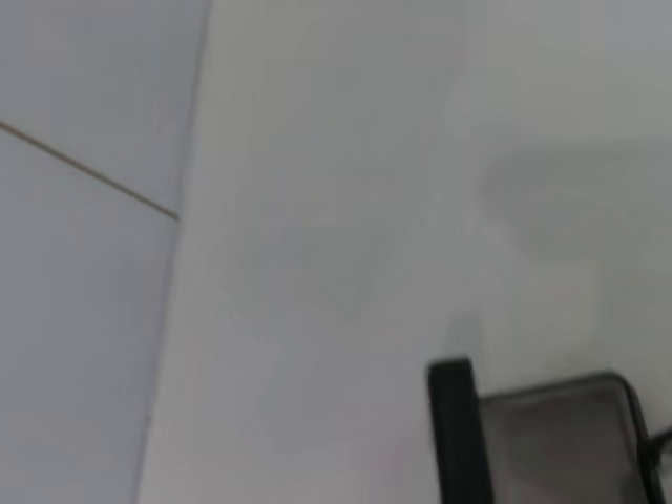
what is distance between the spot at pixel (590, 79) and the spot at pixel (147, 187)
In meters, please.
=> 0.273 metres
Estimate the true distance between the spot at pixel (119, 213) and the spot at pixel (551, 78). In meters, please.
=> 0.264 metres
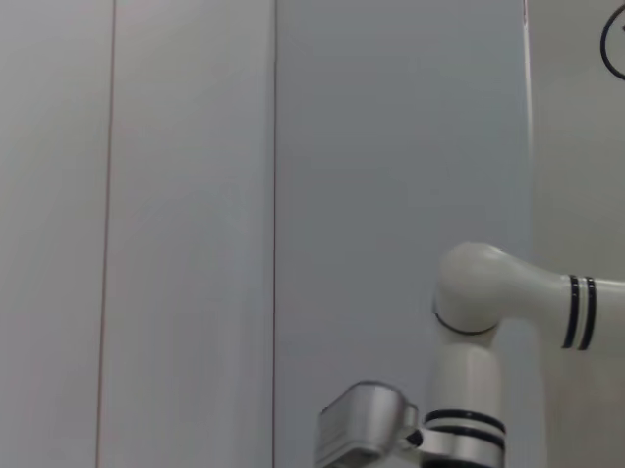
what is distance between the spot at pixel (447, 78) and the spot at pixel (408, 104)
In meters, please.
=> 0.066 metres
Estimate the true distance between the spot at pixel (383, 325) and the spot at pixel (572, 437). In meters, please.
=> 1.157 metres
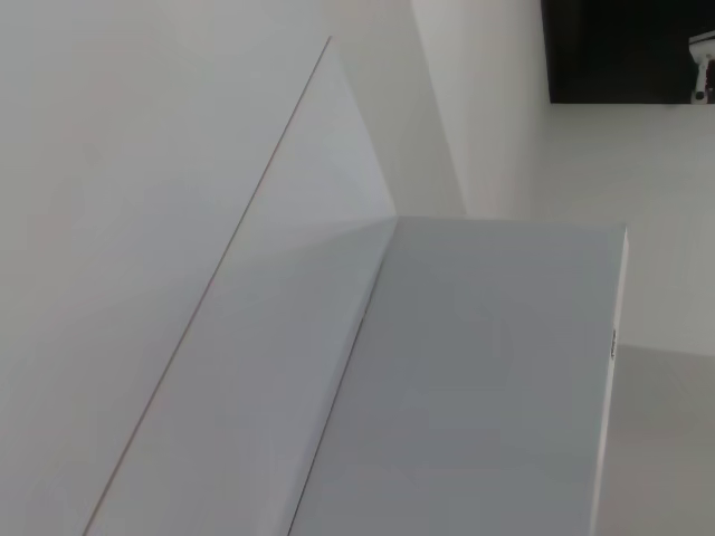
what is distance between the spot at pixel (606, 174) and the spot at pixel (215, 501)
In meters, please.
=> 2.011 metres
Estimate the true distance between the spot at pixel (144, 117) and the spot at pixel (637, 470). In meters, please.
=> 1.684 metres
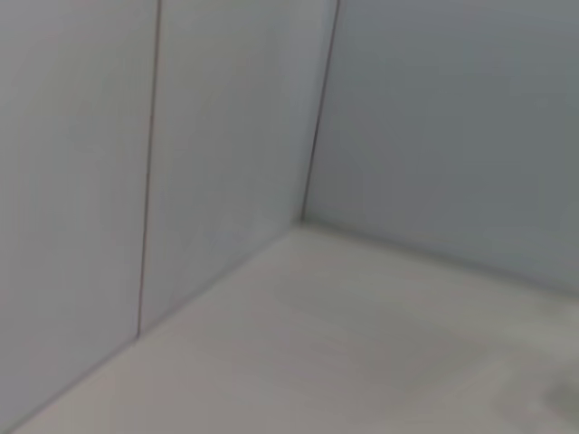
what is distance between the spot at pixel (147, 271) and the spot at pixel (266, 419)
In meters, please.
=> 0.150 metres
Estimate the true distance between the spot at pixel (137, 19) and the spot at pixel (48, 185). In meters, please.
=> 0.123 metres
